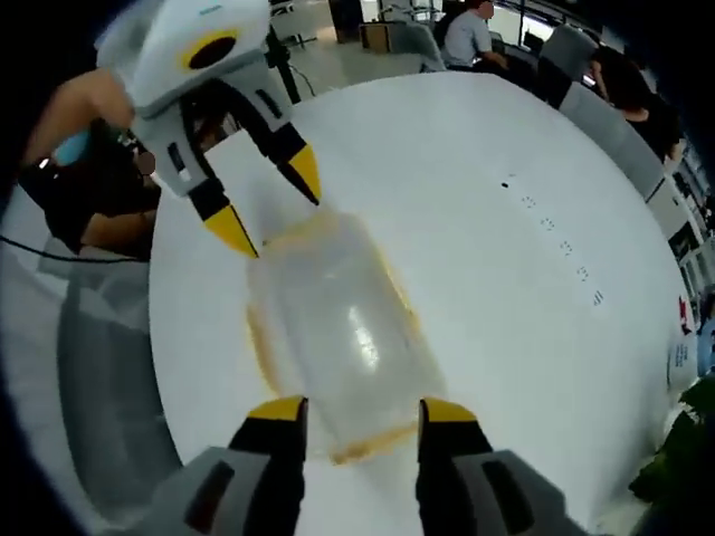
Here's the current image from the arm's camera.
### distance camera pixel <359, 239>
26.2cm

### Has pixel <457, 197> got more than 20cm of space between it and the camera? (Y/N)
Y

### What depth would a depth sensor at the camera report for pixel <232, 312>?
24.9cm

